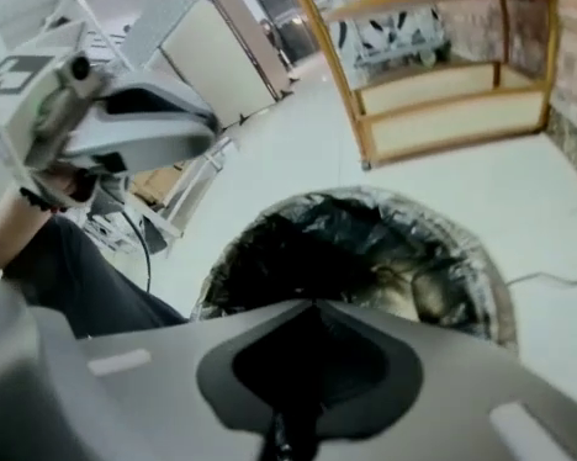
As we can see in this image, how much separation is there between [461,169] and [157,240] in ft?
4.582

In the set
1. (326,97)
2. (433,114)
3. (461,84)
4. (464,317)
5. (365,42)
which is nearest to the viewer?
(464,317)

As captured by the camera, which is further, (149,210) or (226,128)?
(226,128)

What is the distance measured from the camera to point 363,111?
627 millimetres

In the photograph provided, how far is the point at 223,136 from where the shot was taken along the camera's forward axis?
79.89 inches

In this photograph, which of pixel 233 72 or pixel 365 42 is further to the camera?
pixel 233 72

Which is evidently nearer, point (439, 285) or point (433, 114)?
point (439, 285)

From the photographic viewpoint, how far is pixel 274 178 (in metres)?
0.861

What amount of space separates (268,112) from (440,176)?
5.833 ft

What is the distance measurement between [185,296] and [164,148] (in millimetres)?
787

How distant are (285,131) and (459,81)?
3.323 ft

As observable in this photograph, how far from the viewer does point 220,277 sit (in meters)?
0.196

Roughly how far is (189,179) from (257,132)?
66.9cm

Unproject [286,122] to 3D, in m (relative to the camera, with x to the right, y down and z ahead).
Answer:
(-0.030, -0.787, 1.229)

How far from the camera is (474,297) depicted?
79 mm

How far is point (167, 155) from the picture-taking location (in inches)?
3.92

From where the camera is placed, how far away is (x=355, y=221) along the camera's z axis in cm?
16.6

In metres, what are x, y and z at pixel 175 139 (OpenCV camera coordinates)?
(-0.068, -0.052, 0.096)

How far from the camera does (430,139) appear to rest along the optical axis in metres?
0.406

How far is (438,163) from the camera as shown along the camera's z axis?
0.434m

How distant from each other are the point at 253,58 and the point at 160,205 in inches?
62.81

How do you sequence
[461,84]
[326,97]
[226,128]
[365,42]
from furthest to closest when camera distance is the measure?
1. [226,128]
2. [326,97]
3. [365,42]
4. [461,84]

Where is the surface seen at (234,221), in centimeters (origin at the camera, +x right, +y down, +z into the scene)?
(-24.0, -3.9, 82.5)
